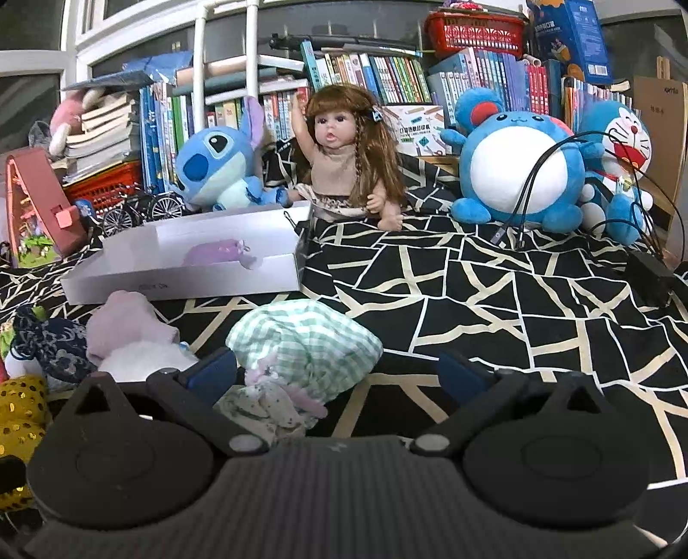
- In the actual world, the surface at column 451, row 200 is how far from the surface at column 283, row 74? No need to be exact.
- 390 millimetres
- Estimate the camera's range to the surface at column 283, row 74. No need to be exact.
- 516 millimetres
- Give the depth of the surface at column 451, row 200 relative to the camera. No need to be exact.
- 503 millimetres
- Tell me the distance between the camera and the surface at column 315, row 339. No need to be exact.
- 160 millimetres
- distance the surface at column 388, row 424 and the surface at column 321, row 406
No need to be exact.
- 40 millimetres
